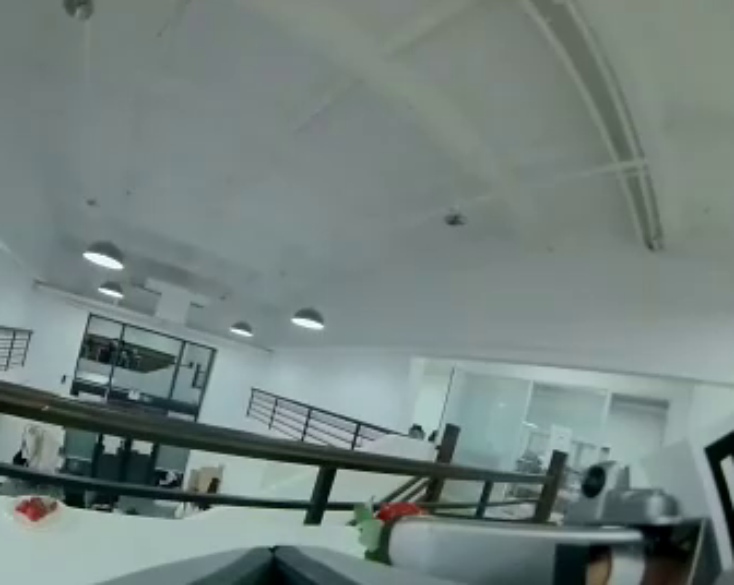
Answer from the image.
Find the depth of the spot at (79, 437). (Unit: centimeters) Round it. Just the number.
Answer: 537
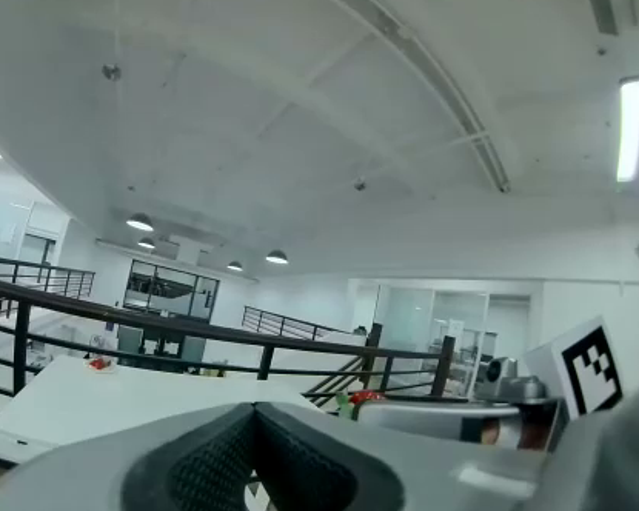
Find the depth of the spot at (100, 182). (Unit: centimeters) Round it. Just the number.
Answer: 368
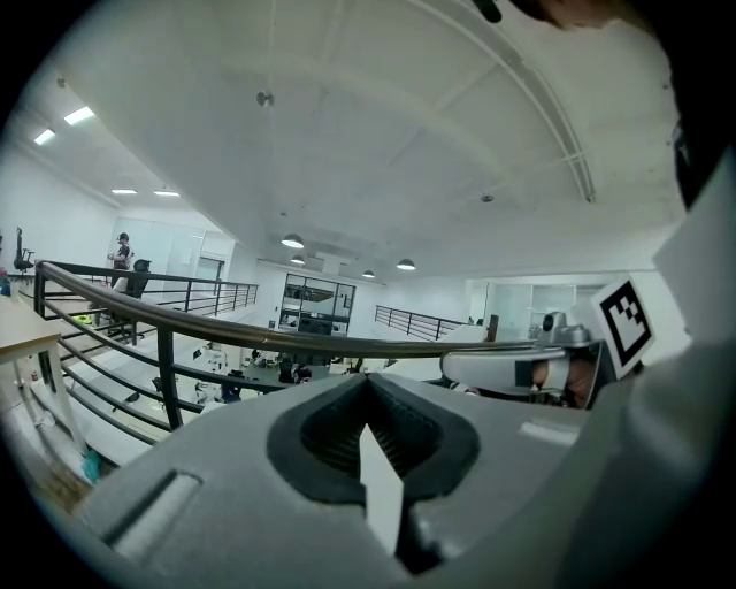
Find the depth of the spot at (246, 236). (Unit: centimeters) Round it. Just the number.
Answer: 413
